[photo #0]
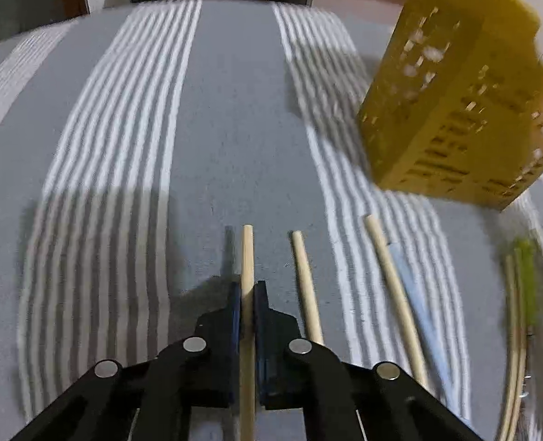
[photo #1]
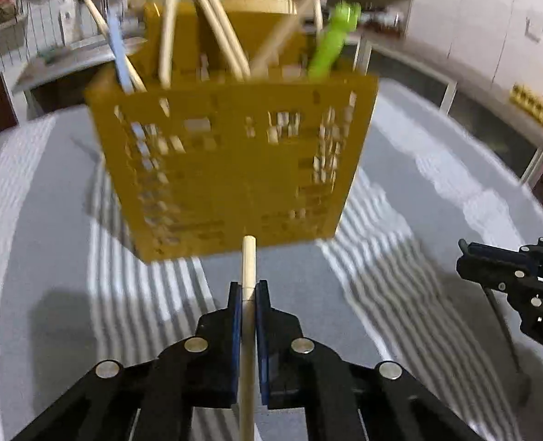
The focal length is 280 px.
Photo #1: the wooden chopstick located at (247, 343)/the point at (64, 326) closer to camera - The wooden chopstick located at (247, 343)
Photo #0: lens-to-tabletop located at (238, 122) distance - 7 inches
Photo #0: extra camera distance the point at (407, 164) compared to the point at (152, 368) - 4 inches
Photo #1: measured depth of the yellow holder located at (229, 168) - 7 inches
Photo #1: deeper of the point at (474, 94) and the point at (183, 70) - The point at (474, 94)
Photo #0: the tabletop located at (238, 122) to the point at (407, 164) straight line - 5 inches
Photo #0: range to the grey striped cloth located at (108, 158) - 6 inches
